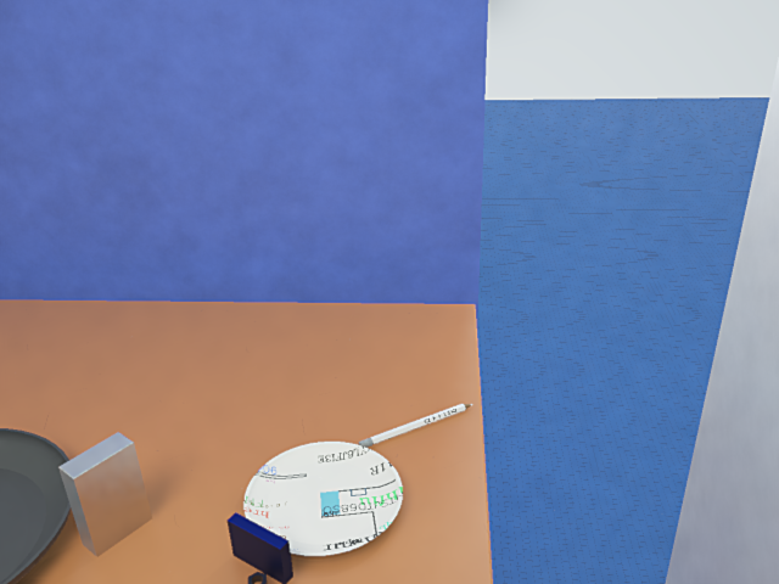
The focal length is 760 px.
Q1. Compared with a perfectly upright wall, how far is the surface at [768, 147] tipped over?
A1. Roughly 0 deg

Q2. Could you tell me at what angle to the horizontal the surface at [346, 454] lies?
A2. Roughly 24 deg

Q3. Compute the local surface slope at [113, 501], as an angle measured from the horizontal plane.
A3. Roughly 90 deg

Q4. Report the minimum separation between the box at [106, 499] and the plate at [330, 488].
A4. Roughly 0.089 m

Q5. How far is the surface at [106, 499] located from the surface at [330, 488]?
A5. Roughly 0.210 m

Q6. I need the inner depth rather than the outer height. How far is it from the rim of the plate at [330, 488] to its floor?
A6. Roughly 0.009 m

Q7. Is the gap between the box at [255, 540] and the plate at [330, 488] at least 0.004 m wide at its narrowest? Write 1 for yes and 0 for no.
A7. 1

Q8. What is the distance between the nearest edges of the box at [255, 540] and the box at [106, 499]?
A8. Roughly 0.099 m

